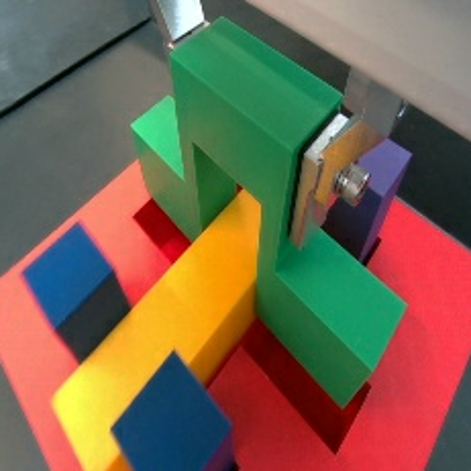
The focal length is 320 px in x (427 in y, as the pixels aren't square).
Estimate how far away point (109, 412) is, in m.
0.135
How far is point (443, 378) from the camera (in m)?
0.164
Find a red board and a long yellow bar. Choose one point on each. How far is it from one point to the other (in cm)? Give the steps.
Red board: pixel (447, 290), depth ≈ 18.7 cm
Long yellow bar: pixel (202, 306), depth ≈ 15.6 cm
Gap across the image ≈ 14.2 cm
Depth gap = 18.7 − 15.6 = 3.1 cm
Total distance = √(gap across the image² + depth gap²) = √(14.2² + 3.1²) = 14.5 cm
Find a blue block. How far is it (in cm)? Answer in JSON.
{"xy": [178, 443], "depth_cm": 10.6}
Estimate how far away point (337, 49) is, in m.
0.076
